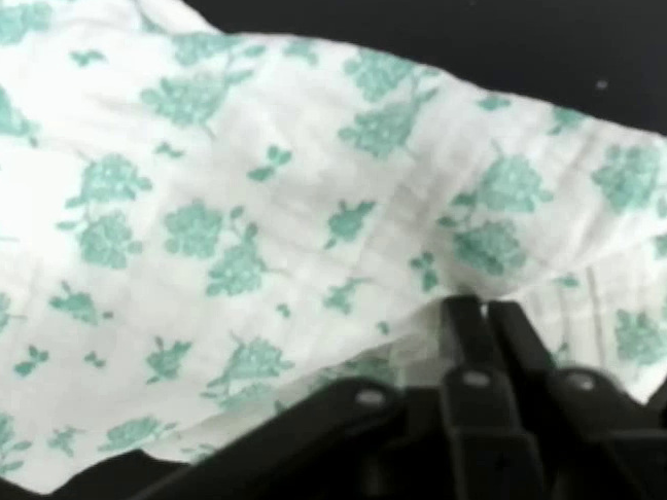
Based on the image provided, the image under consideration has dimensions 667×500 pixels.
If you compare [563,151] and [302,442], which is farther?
[563,151]

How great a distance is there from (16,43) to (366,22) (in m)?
0.078

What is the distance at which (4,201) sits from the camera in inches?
6.63

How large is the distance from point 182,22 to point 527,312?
0.106 meters

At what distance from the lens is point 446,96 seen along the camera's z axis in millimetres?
160

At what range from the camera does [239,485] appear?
0.322ft

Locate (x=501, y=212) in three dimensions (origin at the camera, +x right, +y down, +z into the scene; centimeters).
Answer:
(3.6, -0.8, 15.9)

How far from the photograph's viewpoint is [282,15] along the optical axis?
0.184m

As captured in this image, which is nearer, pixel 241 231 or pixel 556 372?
pixel 556 372

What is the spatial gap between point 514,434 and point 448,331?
51mm

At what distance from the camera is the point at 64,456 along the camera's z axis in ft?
0.600

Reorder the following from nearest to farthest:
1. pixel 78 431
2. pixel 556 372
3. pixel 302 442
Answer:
pixel 302 442, pixel 556 372, pixel 78 431

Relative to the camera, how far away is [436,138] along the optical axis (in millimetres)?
159

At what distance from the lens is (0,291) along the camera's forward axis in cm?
17.5

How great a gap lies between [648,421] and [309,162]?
8.4cm

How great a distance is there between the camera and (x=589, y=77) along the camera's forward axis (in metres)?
0.182

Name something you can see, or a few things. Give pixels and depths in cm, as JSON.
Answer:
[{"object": "towel", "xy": [99, 199], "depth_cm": 16.7}]

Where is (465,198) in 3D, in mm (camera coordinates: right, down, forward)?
(28, -11, 159)
